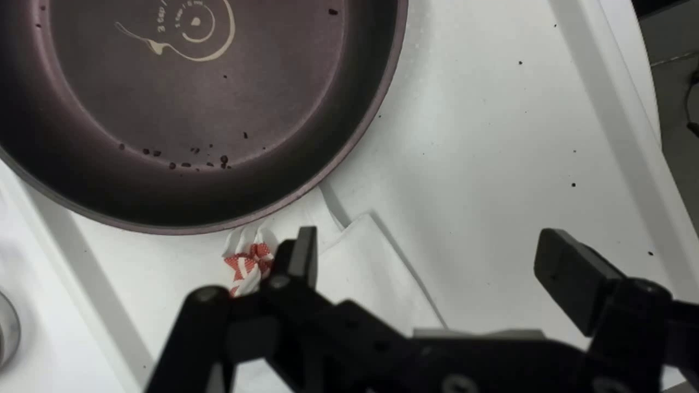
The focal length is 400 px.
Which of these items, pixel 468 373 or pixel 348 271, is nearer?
pixel 468 373

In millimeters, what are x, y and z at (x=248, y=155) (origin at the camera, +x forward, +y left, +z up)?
(318, 80, 33)

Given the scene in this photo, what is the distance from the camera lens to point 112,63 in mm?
314

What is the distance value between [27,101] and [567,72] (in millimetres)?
403

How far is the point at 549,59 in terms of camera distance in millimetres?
306

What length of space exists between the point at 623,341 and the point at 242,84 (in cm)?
29.2

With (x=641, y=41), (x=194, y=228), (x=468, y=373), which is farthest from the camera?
(x=641, y=41)

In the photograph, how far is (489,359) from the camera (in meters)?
0.090

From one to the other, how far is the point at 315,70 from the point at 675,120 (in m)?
1.222

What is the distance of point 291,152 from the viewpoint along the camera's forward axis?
30.9cm

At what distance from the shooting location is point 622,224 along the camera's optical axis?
320 mm

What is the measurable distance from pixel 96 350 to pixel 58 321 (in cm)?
4.1

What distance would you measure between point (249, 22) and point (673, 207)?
35.1 cm

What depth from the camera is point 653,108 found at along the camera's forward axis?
0.314 metres

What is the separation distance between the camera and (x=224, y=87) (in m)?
0.313

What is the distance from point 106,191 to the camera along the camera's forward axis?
0.296 m

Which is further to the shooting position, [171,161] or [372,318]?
[171,161]

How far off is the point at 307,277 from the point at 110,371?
1.060 feet

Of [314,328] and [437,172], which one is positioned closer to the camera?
[314,328]

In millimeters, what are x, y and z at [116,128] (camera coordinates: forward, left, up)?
(320, 185, 55)

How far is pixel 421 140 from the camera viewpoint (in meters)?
0.317

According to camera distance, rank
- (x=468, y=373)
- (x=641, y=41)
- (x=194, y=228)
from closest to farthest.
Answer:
(x=468, y=373)
(x=194, y=228)
(x=641, y=41)

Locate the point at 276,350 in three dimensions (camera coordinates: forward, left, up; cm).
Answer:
(11.7, 2.1, -4.5)
